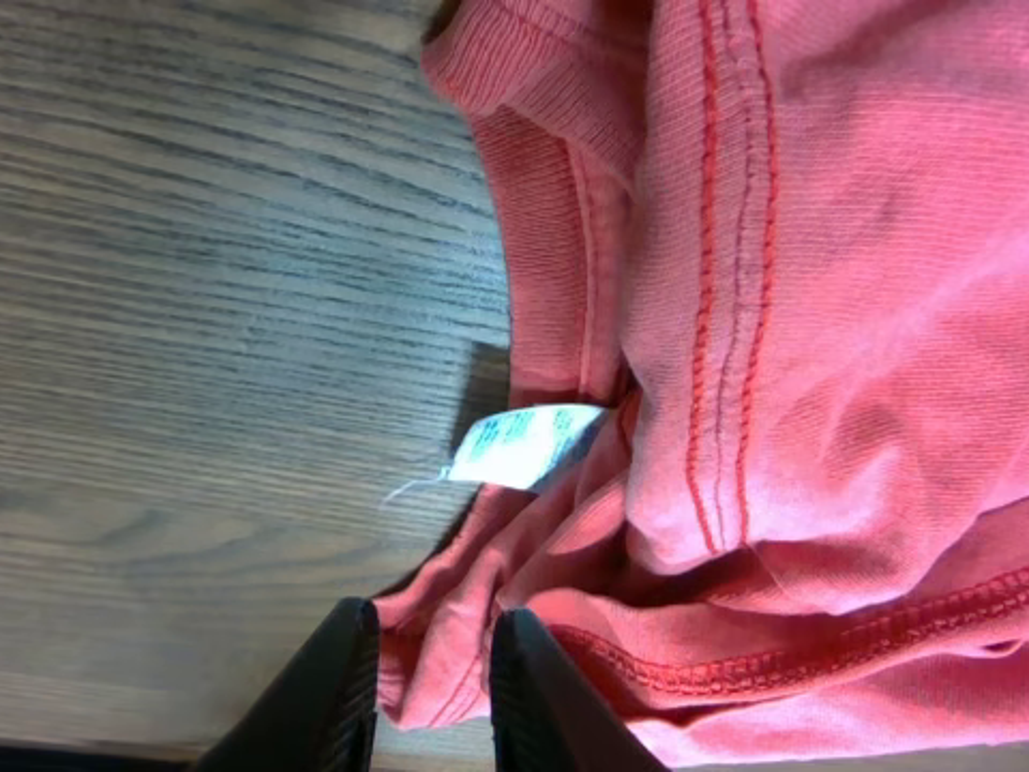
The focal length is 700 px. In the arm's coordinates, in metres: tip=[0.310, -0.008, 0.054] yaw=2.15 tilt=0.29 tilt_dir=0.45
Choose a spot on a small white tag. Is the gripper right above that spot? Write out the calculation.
Small white tag: at (519, 442)
Spot straight below the gripper: (447, 344)
Error right in the image: about 0.016 m
Error up in the image: about -0.023 m
Image right, in the arm's axes = (cos(yaw), sin(yaw)) = (cos(2.15), sin(2.15)) = (-0.547, 0.837)
Image up, in the arm's axes = (-sin(yaw), cos(yaw)) = (-0.837, -0.547)
Move = error right * image right + error up * image up = 0.016 * (-0.547, 0.837) + (-0.023) * (-0.837, -0.547) = (0.010, 0.026) m
Target = tip + move = (0.310, -0.008) + (0.010, 0.026) = (0.320, 0.018) m
Length of the move = sqrt(0.010^2 + 0.026^2) = 0.028 m
Lined up (within 0.02 m)? 0.028 >= 0.02, so no
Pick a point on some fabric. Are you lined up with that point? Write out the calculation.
Fabric: at (807, 179)
Spot straight below the gripper: (447, 344)
Error right in the image: about 0.049 m
Error up in the image: about 0.047 m
Image right, in the arm's axes = (cos(yaw), sin(yaw)) = (cos(2.15), sin(2.15)) = (-0.547, 0.837)
Image up, in the arm's axes = (-sin(yaw), cos(yaw)) = (-0.837, -0.547)
Move = error right * image right + error up * image up = 0.049 * (-0.547, 0.837) + 0.047 * (-0.837, -0.547) = (-0.066, 0.015) m
Target = tip + move = (0.310, -0.008) + (-0.066, 0.015) = (0.244, 0.007) m
Length of the move = sqrt((-0.066)^2 + 0.015^2) = 0.068 m
Lined up (within 0.02 m)? 0.068 >= 0.02, so no
